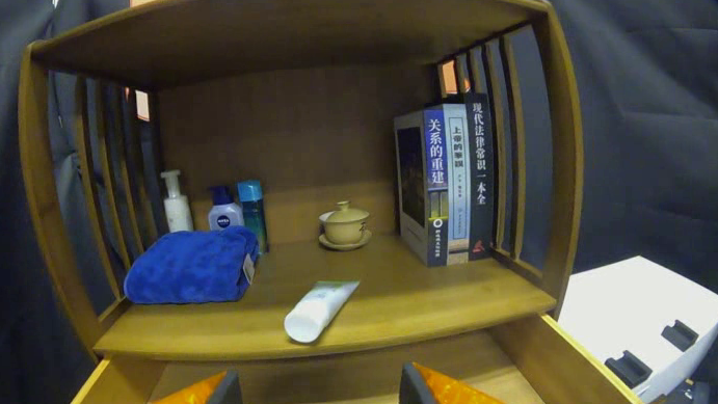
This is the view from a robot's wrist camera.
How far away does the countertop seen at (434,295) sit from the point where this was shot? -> 38.7 cm
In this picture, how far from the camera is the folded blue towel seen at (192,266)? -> 39.5 cm
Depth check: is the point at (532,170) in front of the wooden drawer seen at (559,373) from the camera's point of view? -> No
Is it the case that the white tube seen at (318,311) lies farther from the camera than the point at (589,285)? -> No
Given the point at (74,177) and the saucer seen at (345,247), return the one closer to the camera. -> The saucer seen at (345,247)
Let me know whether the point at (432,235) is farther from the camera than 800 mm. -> No
